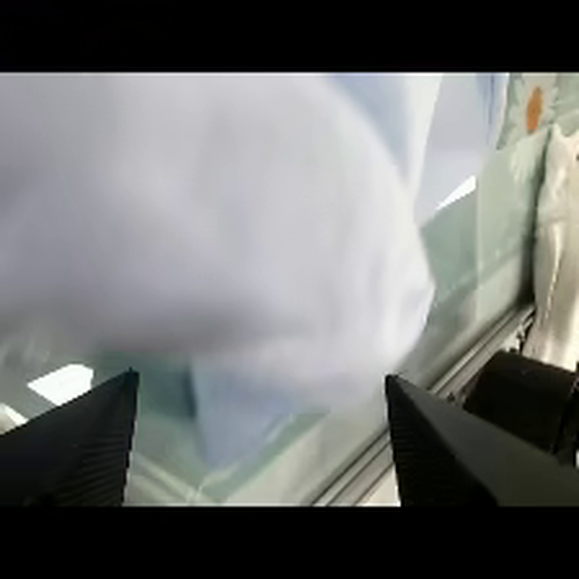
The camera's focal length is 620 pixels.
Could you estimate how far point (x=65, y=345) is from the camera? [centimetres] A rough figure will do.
Roughly 22 centimetres from the viewpoint.
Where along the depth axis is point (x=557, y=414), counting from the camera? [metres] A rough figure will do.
Depth: 0.48 metres.
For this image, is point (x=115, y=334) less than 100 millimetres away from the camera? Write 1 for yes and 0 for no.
0
